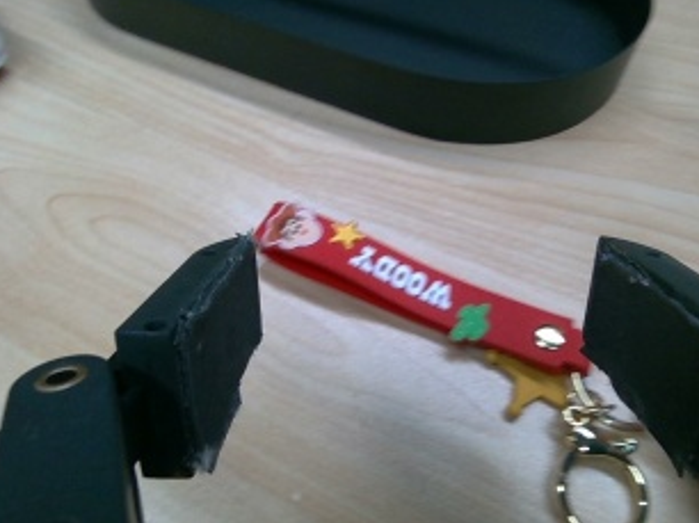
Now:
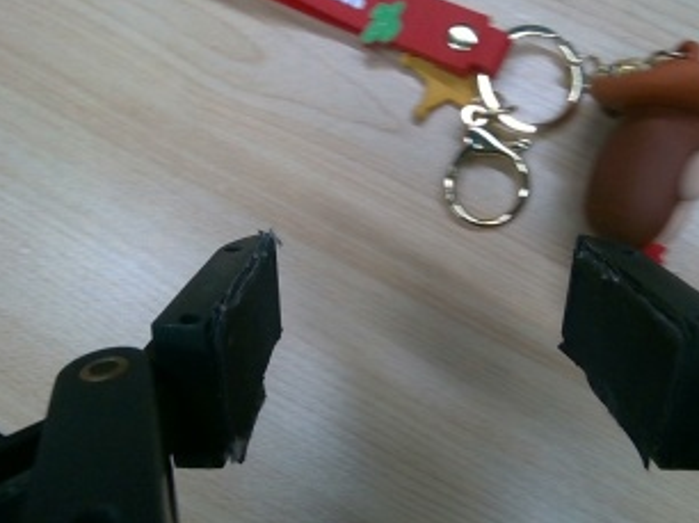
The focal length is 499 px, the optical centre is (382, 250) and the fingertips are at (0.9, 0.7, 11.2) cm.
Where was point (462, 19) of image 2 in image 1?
[546, 321]
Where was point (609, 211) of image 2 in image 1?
out of view
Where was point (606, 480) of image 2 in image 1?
out of view
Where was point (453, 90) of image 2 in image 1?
[544, 387]
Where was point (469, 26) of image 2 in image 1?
[554, 327]
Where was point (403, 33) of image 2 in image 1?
[490, 332]
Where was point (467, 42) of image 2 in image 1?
[554, 342]
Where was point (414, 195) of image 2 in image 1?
[520, 505]
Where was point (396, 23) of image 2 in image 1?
[483, 323]
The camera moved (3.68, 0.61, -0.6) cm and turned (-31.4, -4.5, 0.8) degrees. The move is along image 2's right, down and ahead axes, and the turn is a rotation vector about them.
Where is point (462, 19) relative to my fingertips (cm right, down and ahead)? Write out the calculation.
Same point in image 1: (546, 321)
Lens distortion: small
Corrected for the turn = (546, 321) rotated by (31.4, 4.5, -0.8) degrees = (606, 30)
Shift in x = 606 - 462 = 144 px
Pixels from centre = 606 - 382 = 224 px
Depth = (focal length × move right - pixels from centre × move ahead) / shift = (499 × 3.68 - 224 × (-0.6)) / 144 = (1836.32 - (-134.4)) / 144 = 1970.72 / 144 = 13.7 cm
Right of the camera = (x - centre x) × depth / focal length = (462 - 382) × 13.7 / 499 = 2.2 cm
Down from the camera = (y - centre y) × depth / focal length = (19 - 250) × 13.7 / 499 = -6.3 cm
From the fingertips = (right, down, depth) - fingertips = (2.2, -6.3, 13.7) - (0.9, 0.7, 11.2) = (1.3, -7.0, 2.5) cm
Would closing now pinch that exact spot? no
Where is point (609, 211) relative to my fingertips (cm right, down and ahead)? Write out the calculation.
Same point in image 1: out of view, so can't triangulate
Estimated depth ≈ 11.9 cm
Right of the camera = (x - centre x) × depth / focal length = (609 - 382) × 11.9 / 499 = 5.4 cm
Down from the camera = (y - centre y) × depth / focal length = (211 - 250) × 11.9 / 499 = -0.9 cm
From the fingertips = (right, down, depth) - fingertips = (5.4, -0.9, 11.9) - (0.9, 0.7, 11.2) = (4.5, -1.6, 0.7) cm
Would closing now pinch that exact spot? maybe
